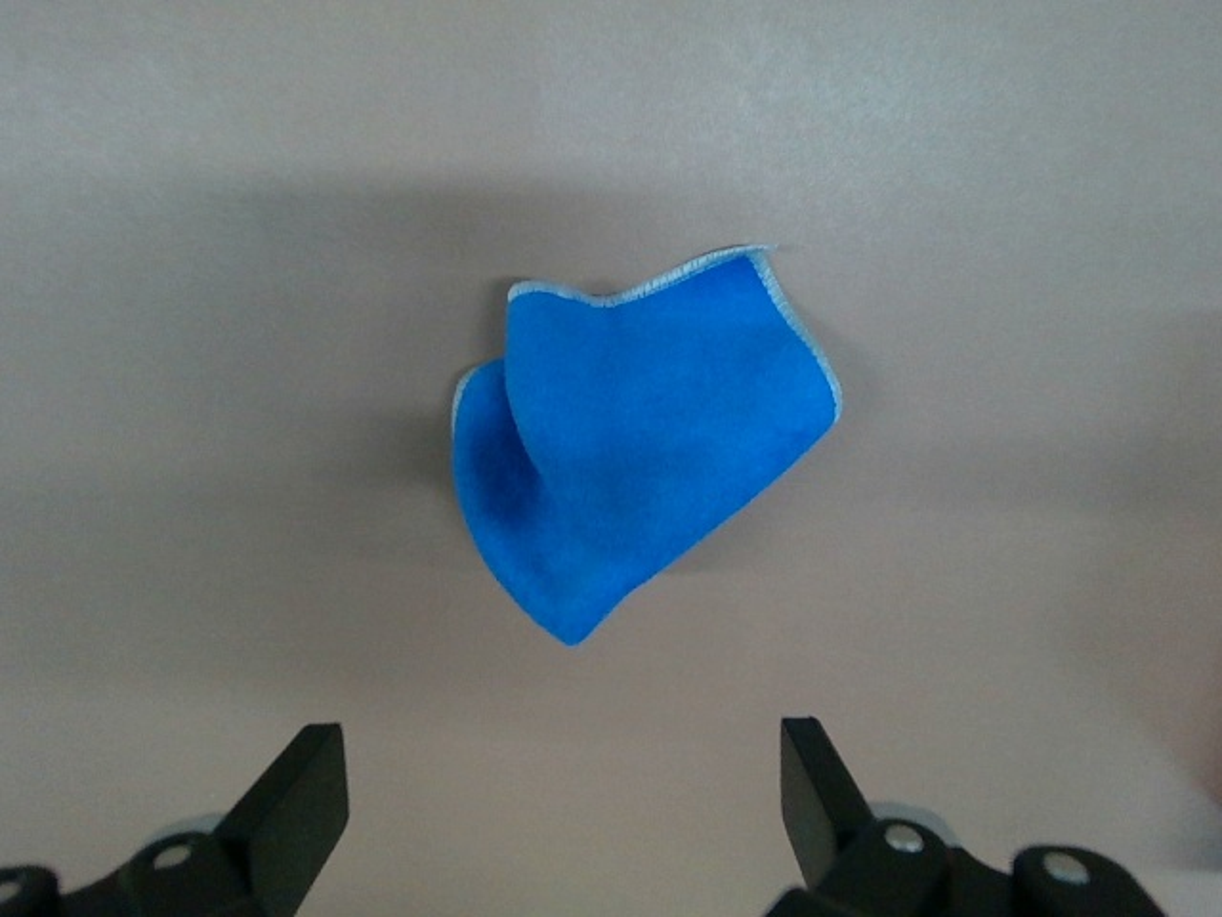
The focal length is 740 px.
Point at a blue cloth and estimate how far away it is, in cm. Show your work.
Pixel: (638, 411)
Opposite edges: (470, 528), (772, 276)
Span in the image = √((772 - 470)² + (528 - 276)²) = 393 px
Physical span ≈ 17.2 cm
Distance = focal length × physical span / span in the image = 740 × 17.2 / 393 = 32.4 cm
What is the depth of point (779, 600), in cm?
38.4
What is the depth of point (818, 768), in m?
0.126
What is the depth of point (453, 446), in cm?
33.6
